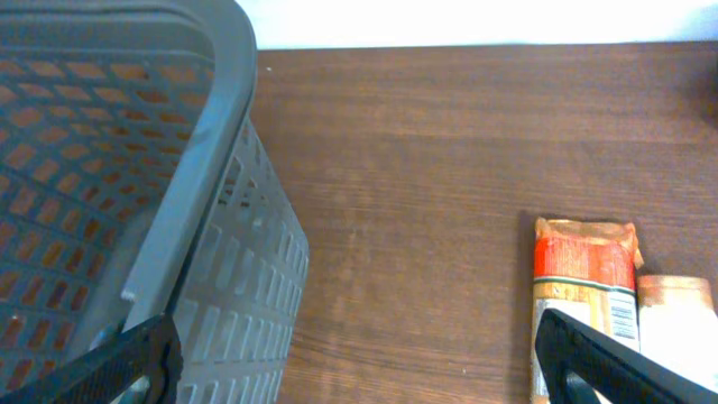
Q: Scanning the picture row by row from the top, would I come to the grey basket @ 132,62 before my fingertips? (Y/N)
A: Y.
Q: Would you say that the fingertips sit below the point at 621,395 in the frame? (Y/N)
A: N.
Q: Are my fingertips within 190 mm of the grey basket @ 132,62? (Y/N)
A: N.
